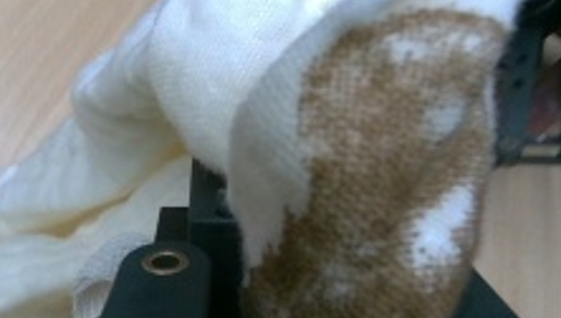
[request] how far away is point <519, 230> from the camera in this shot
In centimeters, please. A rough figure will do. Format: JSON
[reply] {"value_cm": 26}
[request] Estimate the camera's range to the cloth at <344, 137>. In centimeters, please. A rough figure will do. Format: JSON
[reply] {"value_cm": 6}
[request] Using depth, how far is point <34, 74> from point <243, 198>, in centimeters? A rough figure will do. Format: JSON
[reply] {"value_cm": 19}
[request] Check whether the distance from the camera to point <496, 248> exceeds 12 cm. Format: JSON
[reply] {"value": true}
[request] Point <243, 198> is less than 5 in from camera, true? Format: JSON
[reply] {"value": true}
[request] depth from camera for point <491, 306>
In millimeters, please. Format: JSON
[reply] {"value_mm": 71}
